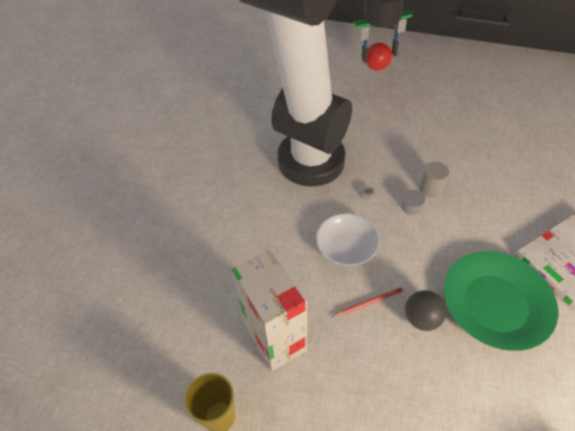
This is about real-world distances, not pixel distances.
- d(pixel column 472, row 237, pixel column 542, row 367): 10.1 in.
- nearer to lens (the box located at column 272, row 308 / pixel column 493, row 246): The box located at column 272, row 308.
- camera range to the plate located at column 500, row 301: 32.4 in.
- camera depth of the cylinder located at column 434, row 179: 36.5 in.
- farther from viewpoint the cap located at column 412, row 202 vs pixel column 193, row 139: Pixel column 193, row 139.
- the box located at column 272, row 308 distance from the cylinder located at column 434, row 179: 18.2 in.
